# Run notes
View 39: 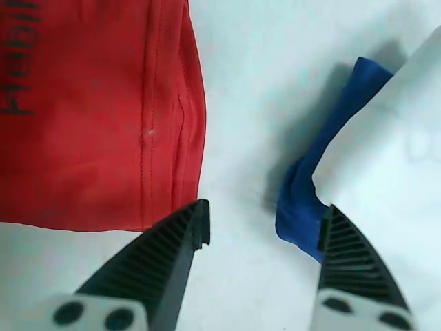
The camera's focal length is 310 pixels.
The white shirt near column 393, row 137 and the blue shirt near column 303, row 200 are 0.06 metres apart.
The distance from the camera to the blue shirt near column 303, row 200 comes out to 0.19 metres.
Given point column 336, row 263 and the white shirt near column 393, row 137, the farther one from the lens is the white shirt near column 393, row 137.
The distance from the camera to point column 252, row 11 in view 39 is 0.19 metres.
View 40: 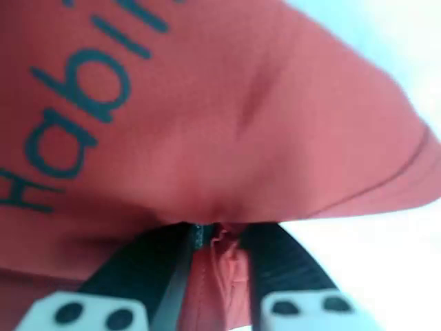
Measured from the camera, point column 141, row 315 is 0.07 metres away.
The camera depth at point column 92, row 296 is 0.08 metres.
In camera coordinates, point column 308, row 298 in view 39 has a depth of 0.24 metres.
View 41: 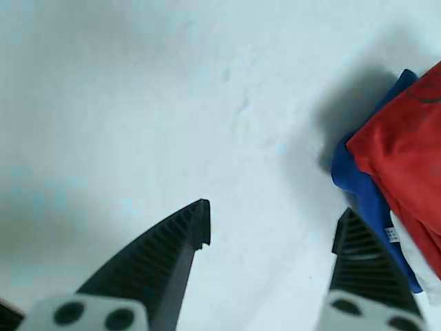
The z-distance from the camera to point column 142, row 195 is 0.26 metres.
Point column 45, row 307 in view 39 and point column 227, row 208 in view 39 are 0.15 metres apart.
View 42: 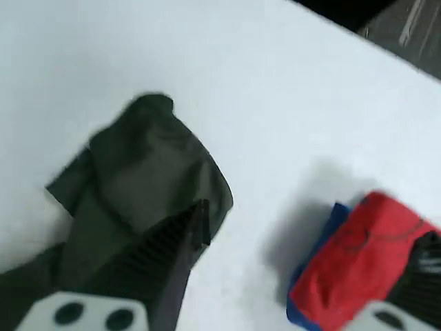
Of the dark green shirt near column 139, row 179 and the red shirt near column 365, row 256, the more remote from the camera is the dark green shirt.
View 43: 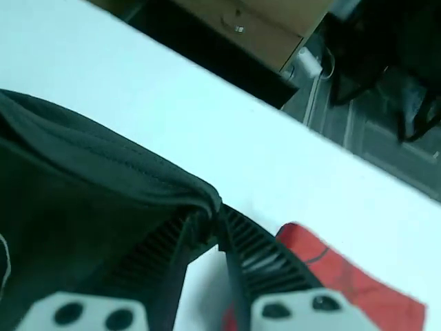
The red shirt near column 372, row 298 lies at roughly 0.27 metres from the camera.
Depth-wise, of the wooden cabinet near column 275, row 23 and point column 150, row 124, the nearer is point column 150, row 124.
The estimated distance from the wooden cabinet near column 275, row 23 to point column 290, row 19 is 0.06 metres.
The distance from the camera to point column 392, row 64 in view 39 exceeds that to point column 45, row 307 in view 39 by 0.13 metres.
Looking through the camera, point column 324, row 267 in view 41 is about 0.29 metres away.
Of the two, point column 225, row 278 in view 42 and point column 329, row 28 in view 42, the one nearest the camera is point column 225, row 278 in view 42.
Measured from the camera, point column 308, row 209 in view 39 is 0.19 metres away.
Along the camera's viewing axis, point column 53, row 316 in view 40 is 0.07 metres out.
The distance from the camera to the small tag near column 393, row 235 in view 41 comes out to 0.27 metres.
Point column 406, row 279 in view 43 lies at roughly 0.38 metres from the camera.
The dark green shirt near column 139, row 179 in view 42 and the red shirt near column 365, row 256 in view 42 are 0.20 metres apart.
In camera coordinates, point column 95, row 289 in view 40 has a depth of 0.08 metres.
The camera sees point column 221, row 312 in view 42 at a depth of 0.28 metres.
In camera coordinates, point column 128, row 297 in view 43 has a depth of 0.08 metres.
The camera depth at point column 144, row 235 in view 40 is 0.11 metres.
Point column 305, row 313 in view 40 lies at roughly 0.07 metres from the camera.
